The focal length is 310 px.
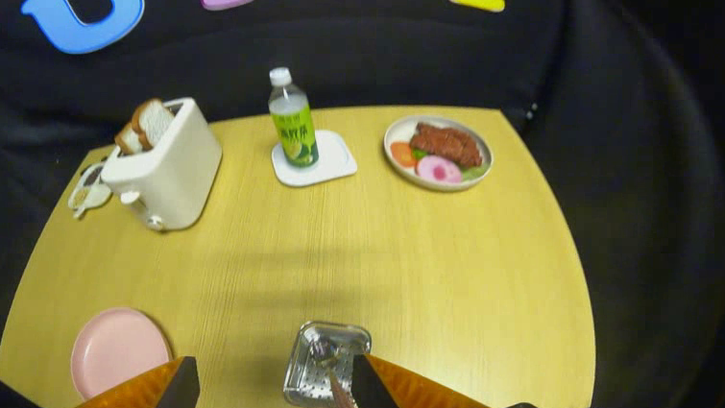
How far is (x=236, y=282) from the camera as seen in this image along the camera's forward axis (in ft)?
1.385

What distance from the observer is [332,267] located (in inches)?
16.95

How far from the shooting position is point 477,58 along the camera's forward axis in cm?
65.2

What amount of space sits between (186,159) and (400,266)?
15.46 inches

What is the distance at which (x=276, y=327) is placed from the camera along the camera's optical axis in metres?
0.375

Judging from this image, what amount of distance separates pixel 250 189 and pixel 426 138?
341 millimetres

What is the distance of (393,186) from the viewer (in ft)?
1.705

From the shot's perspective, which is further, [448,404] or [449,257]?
[449,257]

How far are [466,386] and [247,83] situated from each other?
793 millimetres

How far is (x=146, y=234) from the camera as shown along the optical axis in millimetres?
486

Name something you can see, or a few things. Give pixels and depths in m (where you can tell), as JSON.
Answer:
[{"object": "plate", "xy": [118, 349], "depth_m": 0.322}, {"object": "holder", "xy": [311, 371]}]

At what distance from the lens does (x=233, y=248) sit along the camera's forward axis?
46.3 cm

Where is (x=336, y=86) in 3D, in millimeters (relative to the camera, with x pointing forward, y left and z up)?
(714, 45, 324)

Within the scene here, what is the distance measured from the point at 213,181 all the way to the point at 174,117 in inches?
6.68

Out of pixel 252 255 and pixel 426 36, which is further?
pixel 426 36

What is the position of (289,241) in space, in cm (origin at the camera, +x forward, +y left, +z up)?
(46.5, 11.0, -6.5)

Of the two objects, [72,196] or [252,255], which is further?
[72,196]

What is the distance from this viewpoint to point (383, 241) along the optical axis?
0.450m
